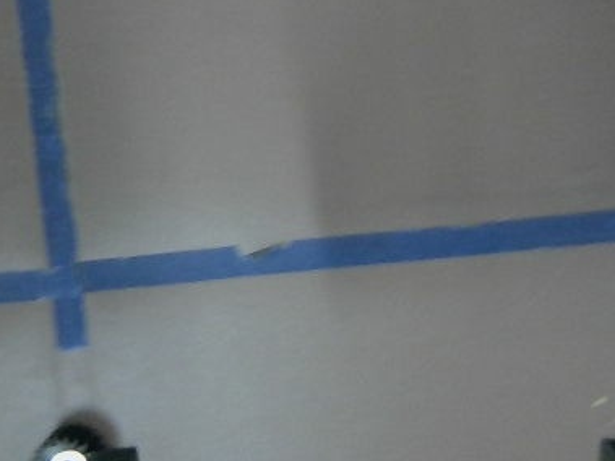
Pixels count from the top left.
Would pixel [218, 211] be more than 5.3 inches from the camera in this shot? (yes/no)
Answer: yes
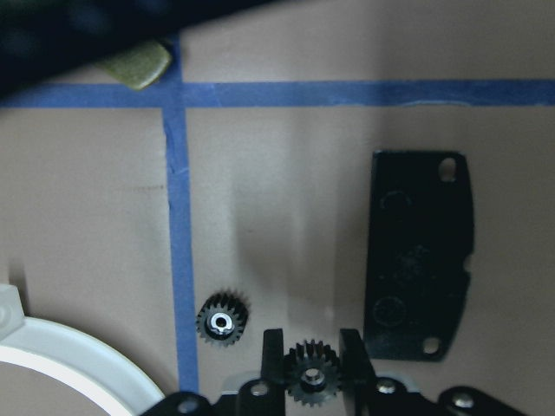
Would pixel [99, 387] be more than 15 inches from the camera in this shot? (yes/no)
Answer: no
